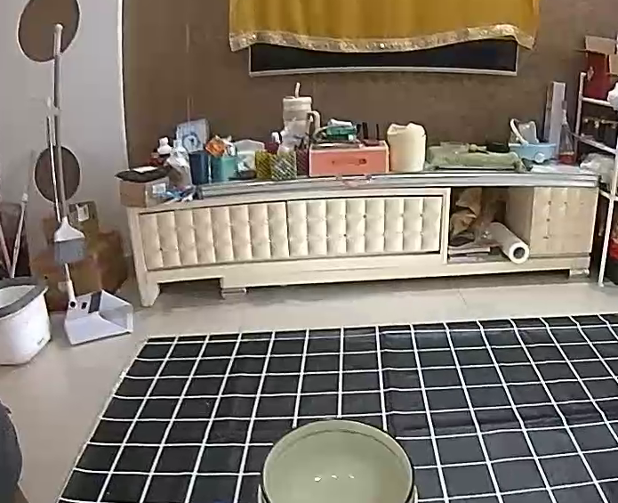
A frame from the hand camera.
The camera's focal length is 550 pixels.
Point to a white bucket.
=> (x=5, y=320)
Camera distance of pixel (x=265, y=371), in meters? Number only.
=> 0.69
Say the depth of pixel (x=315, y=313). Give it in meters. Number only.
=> 1.80
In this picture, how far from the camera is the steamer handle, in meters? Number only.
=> Not in this picture
